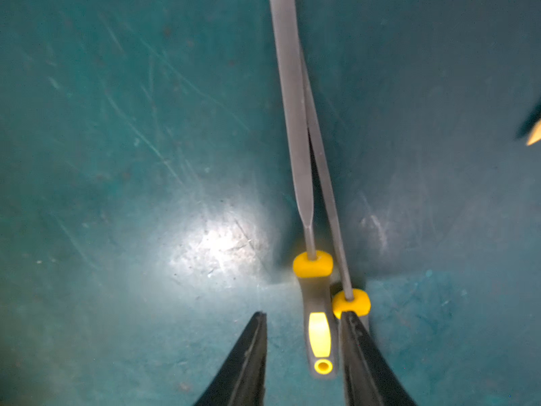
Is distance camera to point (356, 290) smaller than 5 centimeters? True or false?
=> false
